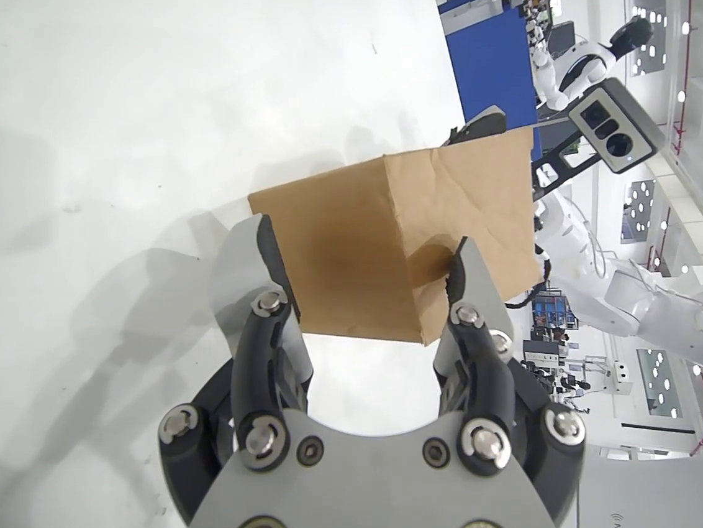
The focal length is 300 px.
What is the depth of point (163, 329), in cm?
11.5
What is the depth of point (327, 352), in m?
0.196
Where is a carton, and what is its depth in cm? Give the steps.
Location: (382, 245)
Endpoints: (388, 155), (425, 345)
Size in the image = √((425 − 388)² + (345 − 155)²) = 194 px
Physical size ≈ 7.4 cm
Depth = focal length × physical size ÷ size in the image = 300 × 7.4 ÷ 194 = 11.4 cm
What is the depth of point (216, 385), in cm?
7.8
